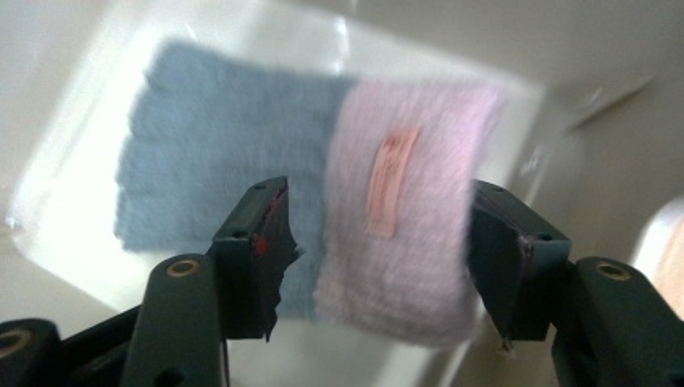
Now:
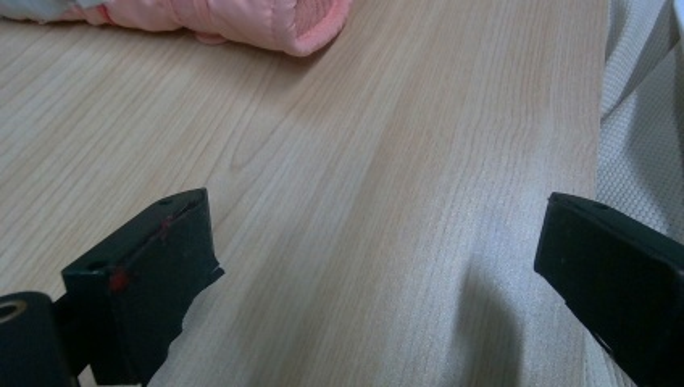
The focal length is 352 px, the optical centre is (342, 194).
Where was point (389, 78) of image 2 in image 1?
out of view
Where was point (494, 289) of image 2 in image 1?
out of view
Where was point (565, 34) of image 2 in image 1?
out of view
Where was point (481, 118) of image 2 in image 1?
out of view
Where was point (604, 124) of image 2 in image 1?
out of view
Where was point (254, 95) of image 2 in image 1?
out of view
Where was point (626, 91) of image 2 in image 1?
out of view
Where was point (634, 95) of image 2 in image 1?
out of view
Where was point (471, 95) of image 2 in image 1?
out of view
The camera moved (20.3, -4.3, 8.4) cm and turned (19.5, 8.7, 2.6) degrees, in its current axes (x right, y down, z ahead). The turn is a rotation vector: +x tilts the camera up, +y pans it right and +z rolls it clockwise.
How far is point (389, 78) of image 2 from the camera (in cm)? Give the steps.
In image 1: out of view, so can't triangulate
Depth ≈ 15.3 cm
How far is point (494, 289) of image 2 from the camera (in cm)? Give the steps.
In image 1: out of view, so can't triangulate
Depth ≈ 10.9 cm
